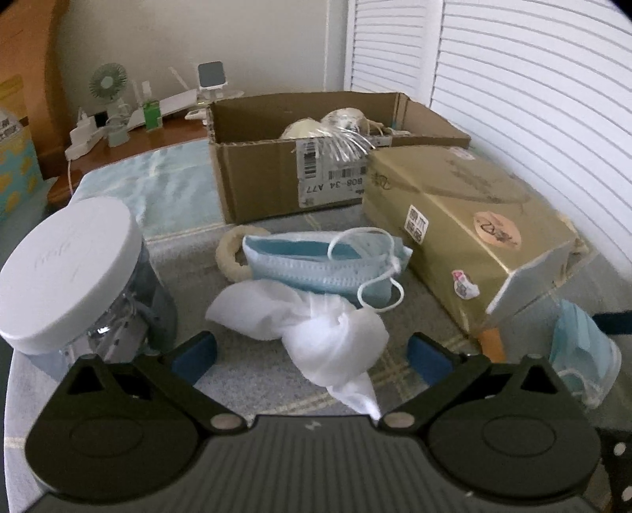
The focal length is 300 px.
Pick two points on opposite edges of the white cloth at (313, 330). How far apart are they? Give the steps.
True size ≈ 3.7 cm
Endpoints: (294, 363), (336, 295)
Size in pixels = √((336 − 294)² + (363 − 295)²) = 80 px
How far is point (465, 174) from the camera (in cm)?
16.9
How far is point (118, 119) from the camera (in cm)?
51.4
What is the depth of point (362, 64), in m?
0.698
